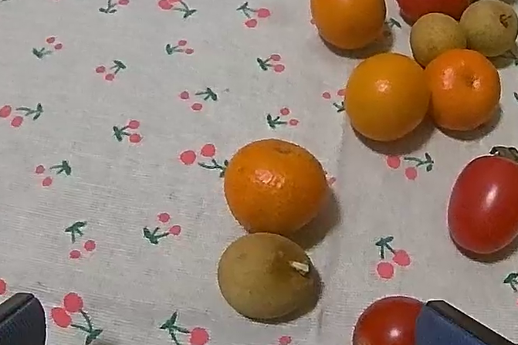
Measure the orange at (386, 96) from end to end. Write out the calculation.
True size ~ 3.3 cm
Edges: (376, 54), (397, 139)
Size in pixels = sqrt((397 - 376)**2 + (139 - 54)**2) = 88 px
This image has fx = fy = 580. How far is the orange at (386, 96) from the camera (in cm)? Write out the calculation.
Depth = focal length * true size / size in pixels = 580 * 3.3 / 88 = 21.8 cm
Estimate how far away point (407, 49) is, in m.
0.26
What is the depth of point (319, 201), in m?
0.19
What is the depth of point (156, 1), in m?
0.27
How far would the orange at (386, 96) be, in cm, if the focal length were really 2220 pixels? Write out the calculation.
Depth = focal length * true size / size in pixels = 2220 * 3.3 / 88 = 83.2 cm
